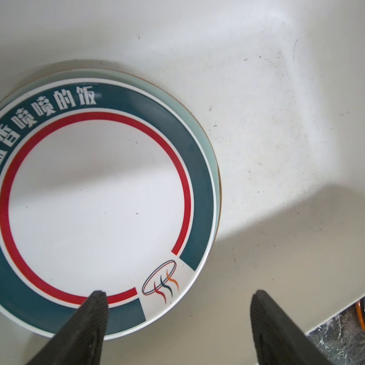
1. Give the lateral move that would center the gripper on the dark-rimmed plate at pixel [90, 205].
Something like 6.8 centimeters to the left.
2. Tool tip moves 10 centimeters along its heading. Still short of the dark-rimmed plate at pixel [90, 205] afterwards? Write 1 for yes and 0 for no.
0
